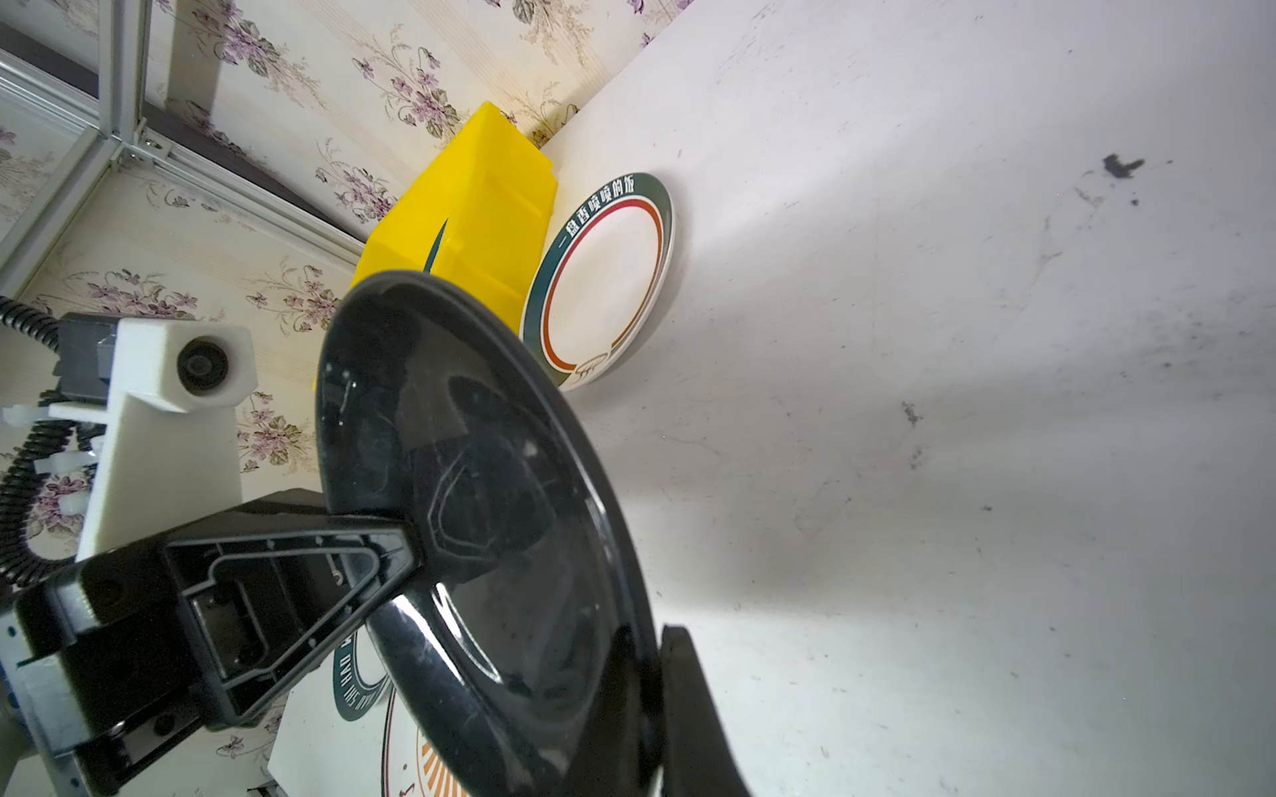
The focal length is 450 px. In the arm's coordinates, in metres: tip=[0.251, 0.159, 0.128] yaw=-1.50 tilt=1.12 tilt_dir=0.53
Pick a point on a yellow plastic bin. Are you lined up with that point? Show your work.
Yellow plastic bin: pixel (467, 225)
Going straight down, the gripper lands at: (853, 642)
Gap right in the picture ≈ -0.239 m
Gap up in the picture ≈ 0.310 m
Picture right, in the arm's axes = (cos(yaw), sin(yaw)) = (cos(-1.50), sin(-1.50)) = (0.071, -0.997)
Picture up, in the arm's axes = (-sin(yaw), cos(yaw)) = (0.997, 0.071)
Move = gap right × picture right + gap up × picture up = -0.239 × (0.071, -0.997) + 0.310 × (0.997, 0.071) = (0.292, 0.260) m
Target = tip + move = (0.251, 0.159) + (0.292, 0.260) = (0.543, 0.419) m
Length of the move = √(0.292² + 0.260²) = 0.391 m
Lined up (within 0.02 m)? 0.391 ≥ 0.02, so no
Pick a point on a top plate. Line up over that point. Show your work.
Top plate: pixel (595, 286)
Going straight down, the gripper lands at: (853, 642)
Gap right in the picture ≈ -0.160 m
Gap up in the picture ≈ 0.252 m
Picture right, in the arm's axes = (cos(yaw), sin(yaw)) = (cos(-1.50), sin(-1.50)) = (0.071, -0.997)
Picture up, in the arm's axes = (-sin(yaw), cos(yaw)) = (0.997, 0.071)
Move = gap right × picture right + gap up × picture up = -0.160 × (0.071, -0.997) + 0.252 × (0.997, 0.071) = (0.240, 0.177) m
Target = tip + move = (0.251, 0.159) + (0.240, 0.177) = (0.491, 0.336) m
Length of the move = √(0.240² + 0.177²) = 0.298 m
Lined up already (within 0.02 m)? 0.298 ≥ 0.02, so no
